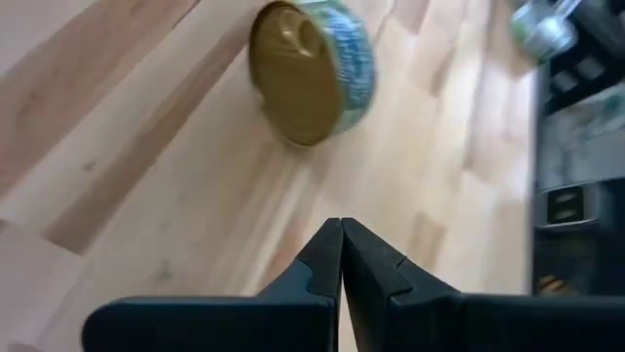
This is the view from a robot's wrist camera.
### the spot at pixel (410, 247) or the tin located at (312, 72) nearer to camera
The tin located at (312, 72).

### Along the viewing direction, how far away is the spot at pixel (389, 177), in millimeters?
258 millimeters.

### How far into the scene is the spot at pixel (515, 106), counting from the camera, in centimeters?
38.0 centimeters.

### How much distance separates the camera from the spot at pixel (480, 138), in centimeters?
32.8 centimeters.

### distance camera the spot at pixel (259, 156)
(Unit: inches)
8.5 inches.

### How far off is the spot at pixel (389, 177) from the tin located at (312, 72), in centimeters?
12.1 centimeters.

